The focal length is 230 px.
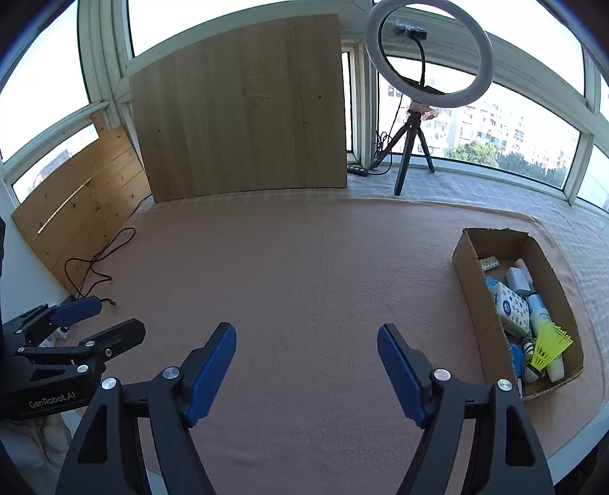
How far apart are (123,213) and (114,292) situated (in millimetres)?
313

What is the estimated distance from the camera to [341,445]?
18.8 centimetres

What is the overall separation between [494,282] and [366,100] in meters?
0.457

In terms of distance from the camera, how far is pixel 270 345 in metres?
0.278

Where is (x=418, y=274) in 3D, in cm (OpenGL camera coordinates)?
(17.0, -1.6, -32.5)

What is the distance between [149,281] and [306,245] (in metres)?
0.303

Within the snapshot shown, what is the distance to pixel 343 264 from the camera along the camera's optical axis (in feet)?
1.166

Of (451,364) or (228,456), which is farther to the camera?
(451,364)

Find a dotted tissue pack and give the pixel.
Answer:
(510,310)

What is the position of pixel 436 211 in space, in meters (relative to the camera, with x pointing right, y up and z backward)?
(0.270, 0.109, -0.423)

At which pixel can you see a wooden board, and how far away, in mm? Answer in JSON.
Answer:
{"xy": [244, 114], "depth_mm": 424}

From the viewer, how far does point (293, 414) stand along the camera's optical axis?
21.7cm

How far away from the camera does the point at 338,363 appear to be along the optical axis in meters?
0.254

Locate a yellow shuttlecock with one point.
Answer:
(548,345)

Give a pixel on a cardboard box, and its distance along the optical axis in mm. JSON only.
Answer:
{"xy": [472, 301], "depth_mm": 262}

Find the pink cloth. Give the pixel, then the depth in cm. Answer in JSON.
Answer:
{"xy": [305, 267], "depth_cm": 35.9}

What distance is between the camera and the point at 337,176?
0.492m

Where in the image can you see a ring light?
(484, 53)

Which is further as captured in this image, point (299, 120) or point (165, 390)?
point (299, 120)

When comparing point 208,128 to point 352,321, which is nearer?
point 352,321

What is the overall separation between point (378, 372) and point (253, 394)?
0.146 m

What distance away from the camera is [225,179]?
20.72 inches

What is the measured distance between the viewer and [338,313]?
300 millimetres
